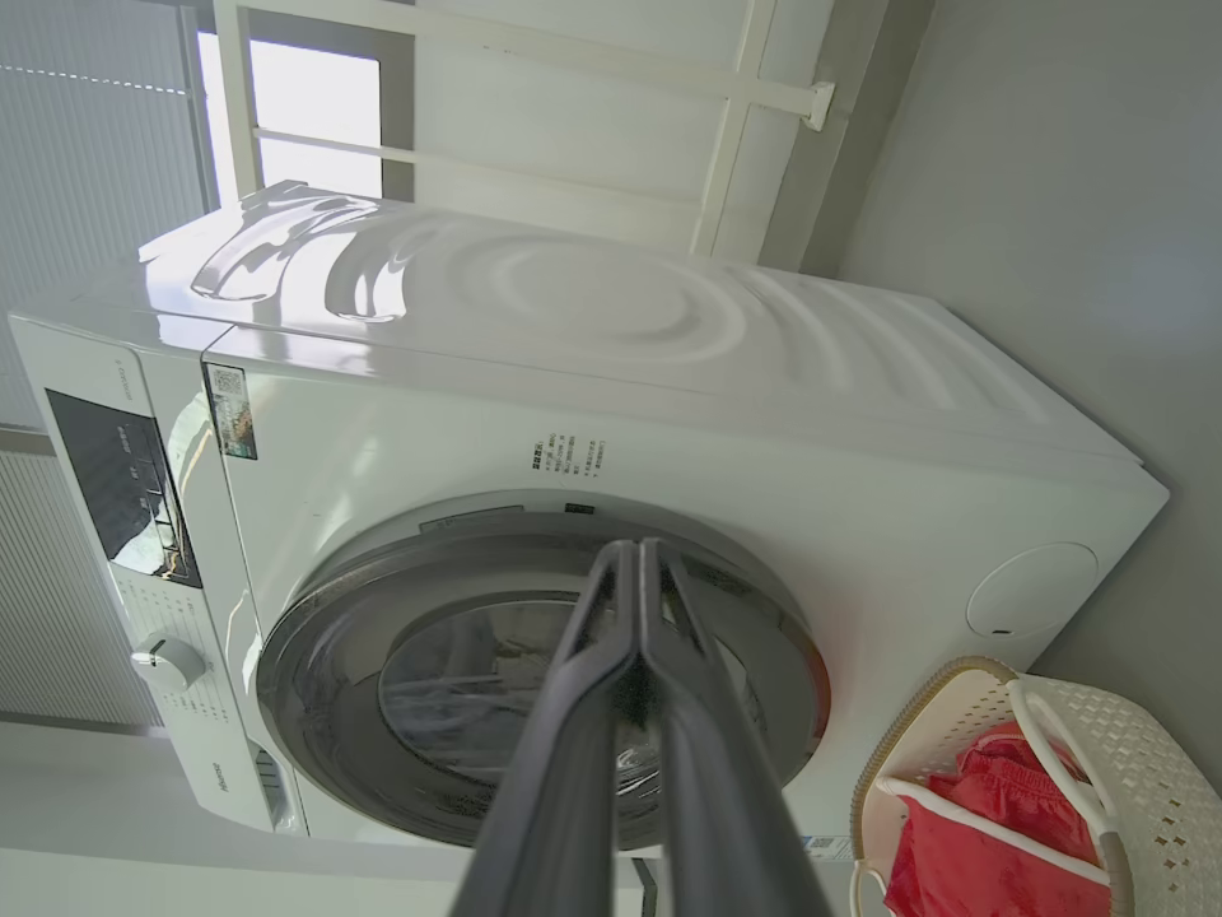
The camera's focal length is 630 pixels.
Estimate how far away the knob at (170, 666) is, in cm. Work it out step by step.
Real size ≈ 5.3 cm
Edge pixels: (145, 641), (189, 685)
Apparent size = sqrt((189 - 145)^2 + (685 - 641)^2) = 62 px
Distance from the camera = focal length * real size / apparent size = 630 * 5.3 / 62 = 53.9 cm
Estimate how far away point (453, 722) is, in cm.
59.8
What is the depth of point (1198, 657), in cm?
43.4
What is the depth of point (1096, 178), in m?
0.58
